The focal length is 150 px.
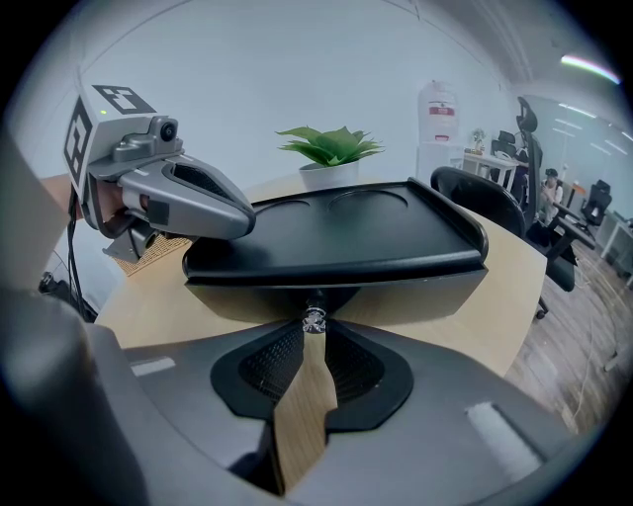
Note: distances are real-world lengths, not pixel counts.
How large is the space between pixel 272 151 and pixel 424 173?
1194mm

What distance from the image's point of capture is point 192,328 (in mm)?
143

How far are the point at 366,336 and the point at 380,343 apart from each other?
0.033 feet

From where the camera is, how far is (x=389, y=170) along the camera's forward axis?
101.3cm

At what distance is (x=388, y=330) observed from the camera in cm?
10.9

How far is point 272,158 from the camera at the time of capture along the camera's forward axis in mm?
729

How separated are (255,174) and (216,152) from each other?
244 millimetres

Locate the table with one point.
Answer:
[519,295]

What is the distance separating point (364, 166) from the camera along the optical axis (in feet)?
3.080

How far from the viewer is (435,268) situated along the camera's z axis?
76 mm

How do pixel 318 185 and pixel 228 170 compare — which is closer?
pixel 318 185

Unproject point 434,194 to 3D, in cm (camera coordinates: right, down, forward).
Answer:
(11.1, -5.2, 11.6)

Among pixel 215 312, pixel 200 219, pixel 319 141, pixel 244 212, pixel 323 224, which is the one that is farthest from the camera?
pixel 319 141

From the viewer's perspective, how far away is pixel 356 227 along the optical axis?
11.6cm

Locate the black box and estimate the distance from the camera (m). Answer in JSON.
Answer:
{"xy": [336, 243], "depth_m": 0.105}

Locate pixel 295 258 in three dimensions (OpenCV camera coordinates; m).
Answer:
(-0.015, 0.007, 0.100)

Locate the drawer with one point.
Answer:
[419, 292]

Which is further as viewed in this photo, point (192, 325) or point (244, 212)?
point (192, 325)

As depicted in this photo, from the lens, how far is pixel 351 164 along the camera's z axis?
201 millimetres

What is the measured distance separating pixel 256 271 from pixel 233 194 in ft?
0.226
